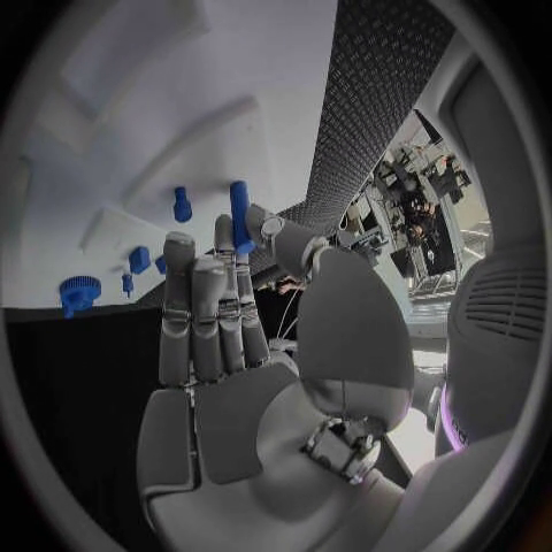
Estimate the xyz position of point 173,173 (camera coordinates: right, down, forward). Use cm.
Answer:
(-6.6, -5.4, 8.2)

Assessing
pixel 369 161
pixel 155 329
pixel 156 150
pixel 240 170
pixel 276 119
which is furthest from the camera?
pixel 155 329

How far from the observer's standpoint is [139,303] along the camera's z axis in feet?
0.959

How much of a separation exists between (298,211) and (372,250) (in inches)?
53.29

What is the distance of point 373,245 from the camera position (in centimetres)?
124.7

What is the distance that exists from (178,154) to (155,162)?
0.051 feet

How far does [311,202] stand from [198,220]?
184mm

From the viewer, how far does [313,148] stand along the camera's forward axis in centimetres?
12.7

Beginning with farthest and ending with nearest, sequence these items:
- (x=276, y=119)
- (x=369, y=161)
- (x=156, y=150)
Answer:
(x=369, y=161), (x=276, y=119), (x=156, y=150)

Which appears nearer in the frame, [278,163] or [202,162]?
[202,162]

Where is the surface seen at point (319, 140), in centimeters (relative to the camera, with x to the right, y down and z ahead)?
(4.6, -10.5, 12.5)

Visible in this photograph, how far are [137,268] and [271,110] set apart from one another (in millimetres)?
160

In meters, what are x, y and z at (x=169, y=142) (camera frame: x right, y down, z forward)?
(-0.059, -0.062, 0.065)

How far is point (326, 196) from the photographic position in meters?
0.248

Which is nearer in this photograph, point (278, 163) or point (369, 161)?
point (278, 163)

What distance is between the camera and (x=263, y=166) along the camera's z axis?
123 mm

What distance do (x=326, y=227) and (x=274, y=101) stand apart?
15.76 inches

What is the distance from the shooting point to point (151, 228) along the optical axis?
0.115 m

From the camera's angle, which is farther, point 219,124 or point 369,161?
point 369,161

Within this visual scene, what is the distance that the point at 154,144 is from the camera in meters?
0.061

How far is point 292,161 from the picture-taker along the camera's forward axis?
0.436 ft

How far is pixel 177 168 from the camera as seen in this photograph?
81mm

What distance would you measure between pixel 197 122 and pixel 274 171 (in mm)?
86
